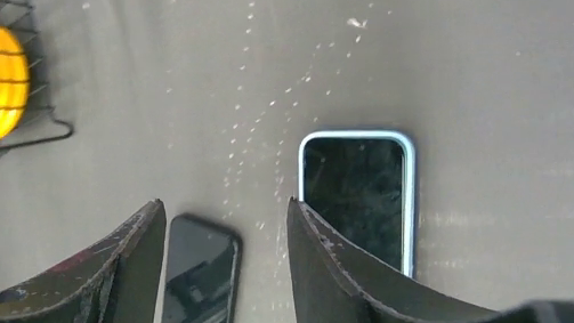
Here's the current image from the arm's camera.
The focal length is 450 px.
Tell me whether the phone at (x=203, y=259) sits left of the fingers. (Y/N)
Y
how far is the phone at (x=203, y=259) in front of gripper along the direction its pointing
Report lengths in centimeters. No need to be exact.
9 cm
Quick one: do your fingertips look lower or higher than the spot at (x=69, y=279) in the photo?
higher
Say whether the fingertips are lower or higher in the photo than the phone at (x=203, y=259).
higher
